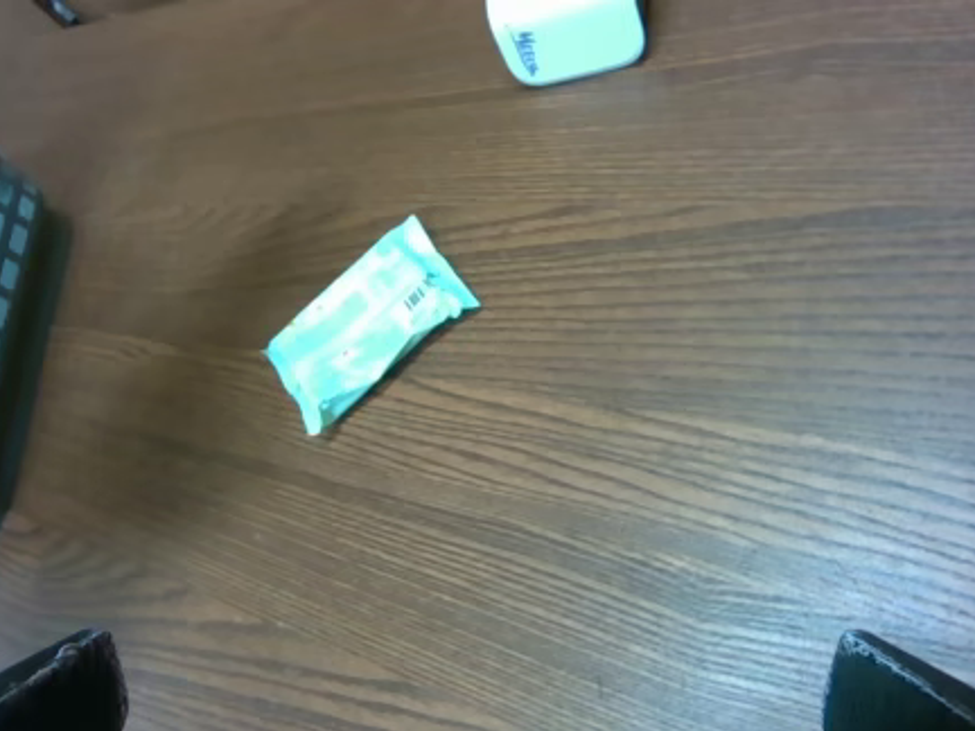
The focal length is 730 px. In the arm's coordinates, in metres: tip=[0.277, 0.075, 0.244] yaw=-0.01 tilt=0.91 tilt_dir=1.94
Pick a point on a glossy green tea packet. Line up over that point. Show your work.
Glossy green tea packet: at (398, 294)
Where the gripper would land: (731, 694)
Offset right in the picture ~ -0.165 m
Offset up in the picture ~ 0.227 m
Picture right, in the arm's axes = (cos(yaw), sin(yaw)) = (cos(-0.01), sin(-0.01)) = (1.000, -0.010)
Picture up, in the arm's axes = (-sin(yaw), cos(yaw)) = (0.010, 1.000)
Move = offset right * picture right + offset up * picture up = -0.165 * (1.000, -0.010) + 0.227 * (0.010, 1.000) = (-0.163, 0.229) m
Target = tip + move = (0.277, 0.075) + (-0.163, 0.229) = (0.114, 0.304) m
Length of the move = sqrt((-0.163)**2 + 0.229**2) = 0.281 m
Lined up to begin with (within 0.02 m)? 0.281 >= 0.02, so no
